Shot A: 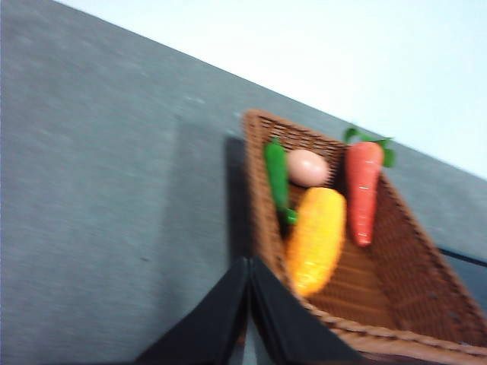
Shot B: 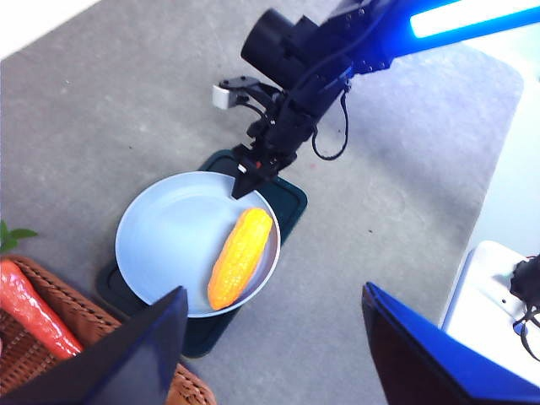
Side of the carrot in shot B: left.
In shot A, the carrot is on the right.
